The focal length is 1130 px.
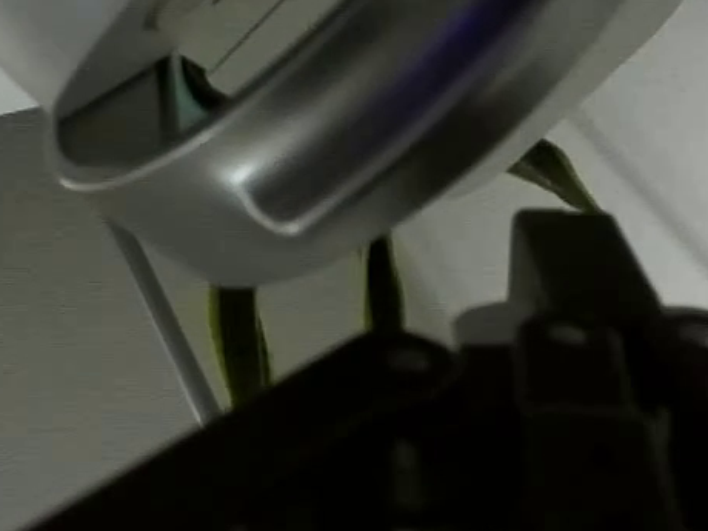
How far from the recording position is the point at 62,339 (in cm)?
108.3

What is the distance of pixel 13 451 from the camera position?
1030mm

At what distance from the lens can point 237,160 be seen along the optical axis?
0.15 meters

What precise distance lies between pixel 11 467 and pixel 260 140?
936 millimetres

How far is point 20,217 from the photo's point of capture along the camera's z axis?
44.31 inches

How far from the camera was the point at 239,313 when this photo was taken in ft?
1.65

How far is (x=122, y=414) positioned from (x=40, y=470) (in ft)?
0.28

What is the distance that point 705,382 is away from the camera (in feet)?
0.39

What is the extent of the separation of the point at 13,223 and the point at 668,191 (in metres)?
0.65

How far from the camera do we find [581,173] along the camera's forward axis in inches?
33.82

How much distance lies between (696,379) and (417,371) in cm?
2.9

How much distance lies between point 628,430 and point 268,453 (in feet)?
0.11

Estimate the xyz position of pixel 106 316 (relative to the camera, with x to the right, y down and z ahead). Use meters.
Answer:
(-0.237, 0.047, 1.099)

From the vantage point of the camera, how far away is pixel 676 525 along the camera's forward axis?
0.299 feet

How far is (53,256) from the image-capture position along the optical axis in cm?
111.5

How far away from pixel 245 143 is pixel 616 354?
59 mm

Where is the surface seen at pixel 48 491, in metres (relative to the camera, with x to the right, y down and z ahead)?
(-0.268, 0.197, 1.020)

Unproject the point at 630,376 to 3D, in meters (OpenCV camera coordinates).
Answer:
(0.031, 0.012, 0.127)
